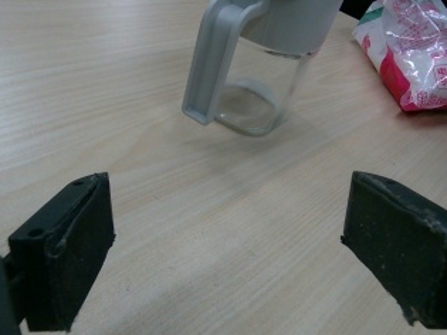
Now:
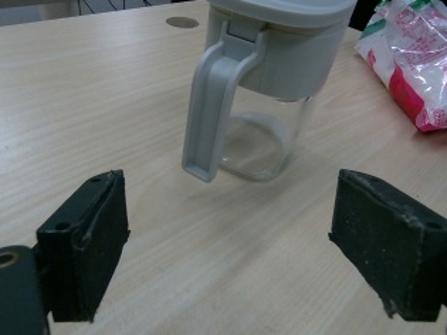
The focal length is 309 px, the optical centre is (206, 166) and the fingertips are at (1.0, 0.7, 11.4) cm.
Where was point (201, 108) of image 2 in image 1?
[206, 51]
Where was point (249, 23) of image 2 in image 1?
out of view
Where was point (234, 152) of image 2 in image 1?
[230, 109]
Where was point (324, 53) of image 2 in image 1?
[325, 12]
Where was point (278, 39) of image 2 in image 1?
out of view
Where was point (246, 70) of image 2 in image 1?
[250, 17]
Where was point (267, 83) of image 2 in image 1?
[268, 35]
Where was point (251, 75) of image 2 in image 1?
[254, 27]
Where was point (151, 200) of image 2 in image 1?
[149, 141]
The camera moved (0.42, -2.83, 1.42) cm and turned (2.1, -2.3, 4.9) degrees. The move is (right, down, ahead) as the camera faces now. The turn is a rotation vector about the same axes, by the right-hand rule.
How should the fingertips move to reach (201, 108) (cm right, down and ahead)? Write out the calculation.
Same point in image 1: (206, 51)
Lens distortion: small
Corrected for the turn = (206, 51) rotated by (-2.1, 2.3, -4.9) degrees = (209, 64)
Disparity in y = 64 - 108 = -44 px
Pixels from centre = 64 - 166 = -102 px
Depth = (focal length * move down - pixels from centre * move ahead) / disparity = (309 * (-2.83) - (-102) * 1.42) / (-44) = (-874.47 - (-144.84)) / (-44) = -729.63 / (-44) = 16.6 cm
Right of the camera = (x - centre x) * depth / focal length = (201 - 206) * 16.6 / 309 = -0.3 cm
Down from the camera = (y - centre y) * depth / focal length = (108 - 166) * 16.6 / 309 = -3.1 cm
Offset = (right, down, depth) - fingertips = (-0.3, -3.1, 16.6) - (1.0, 0.7, 11.4) = (-1.3, -3.8, 5.2) cm
Between the fingers? no
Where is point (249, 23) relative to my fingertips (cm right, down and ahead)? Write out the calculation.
Same point in image 1: out of view, so can't triangulate
Depth ≈ 15.2 cm
Right of the camera = (x - centre x) * depth / focal length = (249 - 206) * 15.2 / 309 = 2.1 cm
Down from the camera = (y - centre y) * depth / focal length = (23 - 166) * 15.2 / 309 = -7.0 cm
Offset = (right, down, depth) - fingertips = (2.1, -7.0, 15.2) - (1.0, 0.7, 11.4) = (1.1, -7.7, 3.8) cm
Between the fingers? no
